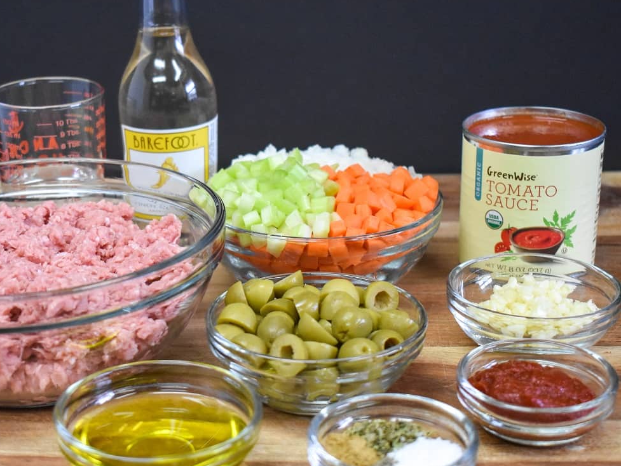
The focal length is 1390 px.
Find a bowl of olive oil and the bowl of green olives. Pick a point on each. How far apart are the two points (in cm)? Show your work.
Bowl of olive oil: pixel (157, 430), depth ≈ 55.7 cm
Bowl of green olives: pixel (315, 337), depth ≈ 58.2 cm
Gap across the image ≈ 7.4 cm
Depth gap = 58.2 − 55.7 = 2.5 cm
Total distance = √(gap across the image² + depth gap²) = √(7.4² + 2.5²) = 7.8 cm
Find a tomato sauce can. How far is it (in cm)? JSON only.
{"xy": [529, 183], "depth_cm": 65.2}
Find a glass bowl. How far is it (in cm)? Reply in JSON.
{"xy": [320, 370], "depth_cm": 56.7}
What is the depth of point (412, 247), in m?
0.680
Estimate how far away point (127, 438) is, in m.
0.550
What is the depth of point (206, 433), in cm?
55.5
